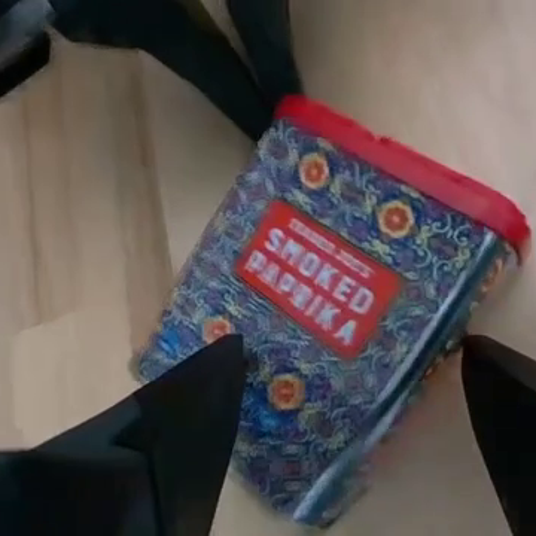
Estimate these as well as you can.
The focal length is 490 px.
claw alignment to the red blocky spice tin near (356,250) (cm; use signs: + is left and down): +0.0, -2.3
